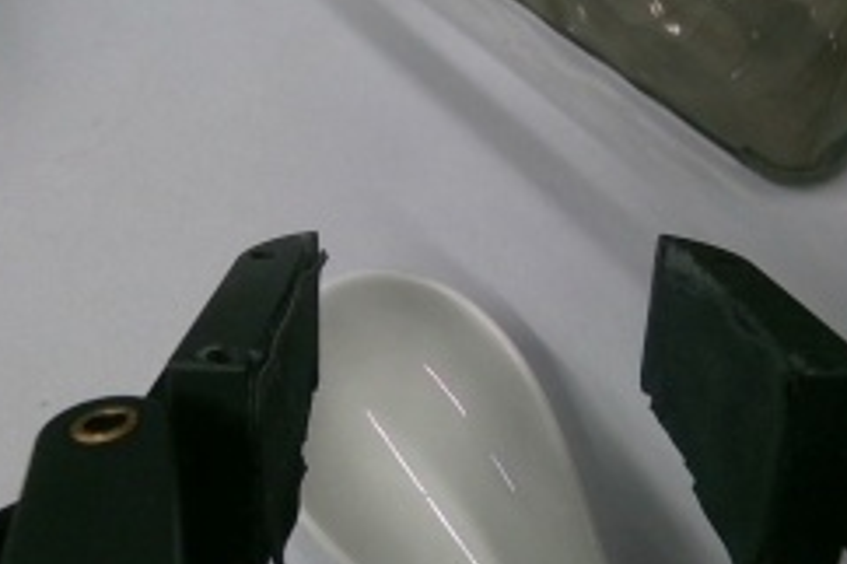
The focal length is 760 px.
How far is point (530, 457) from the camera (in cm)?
10.6
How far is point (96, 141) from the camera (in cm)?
18.9
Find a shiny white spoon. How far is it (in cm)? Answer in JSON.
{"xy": [442, 499], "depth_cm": 10.6}
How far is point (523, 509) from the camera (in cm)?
10.4
